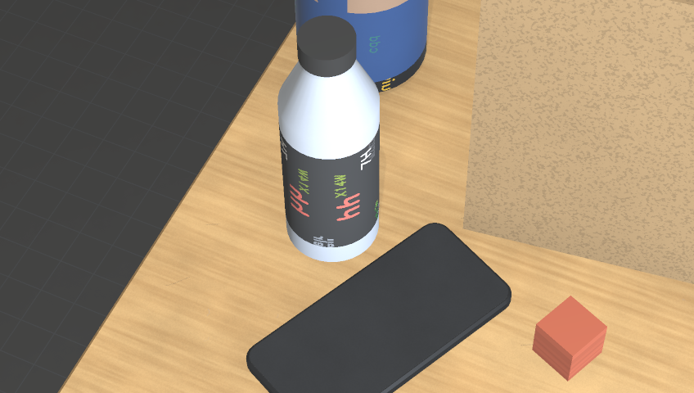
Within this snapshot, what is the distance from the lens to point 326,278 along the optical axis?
0.930 m

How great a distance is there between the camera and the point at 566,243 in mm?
931

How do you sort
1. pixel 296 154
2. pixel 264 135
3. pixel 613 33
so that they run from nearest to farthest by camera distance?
pixel 613 33
pixel 296 154
pixel 264 135

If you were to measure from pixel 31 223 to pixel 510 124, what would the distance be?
41.93 inches

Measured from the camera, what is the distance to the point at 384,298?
0.913 meters

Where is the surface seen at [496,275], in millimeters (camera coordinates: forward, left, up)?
(921, -84, -44)

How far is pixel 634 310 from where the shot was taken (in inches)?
36.05

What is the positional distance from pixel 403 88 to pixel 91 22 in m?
1.063

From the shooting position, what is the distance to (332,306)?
0.910 m

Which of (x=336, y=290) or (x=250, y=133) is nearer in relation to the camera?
(x=336, y=290)

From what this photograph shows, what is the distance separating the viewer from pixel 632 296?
3.022 feet

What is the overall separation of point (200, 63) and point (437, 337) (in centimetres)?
111.7

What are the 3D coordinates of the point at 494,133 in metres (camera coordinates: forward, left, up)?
(0.871, -0.079, 0.034)

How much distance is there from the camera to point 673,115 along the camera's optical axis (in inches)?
32.21

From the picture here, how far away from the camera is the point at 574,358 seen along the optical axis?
34.35 inches

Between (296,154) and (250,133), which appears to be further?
(250,133)

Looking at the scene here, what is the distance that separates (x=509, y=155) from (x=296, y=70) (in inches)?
5.06

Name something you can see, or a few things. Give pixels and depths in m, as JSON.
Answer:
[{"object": "bottle", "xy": [330, 144], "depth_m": 0.848}]
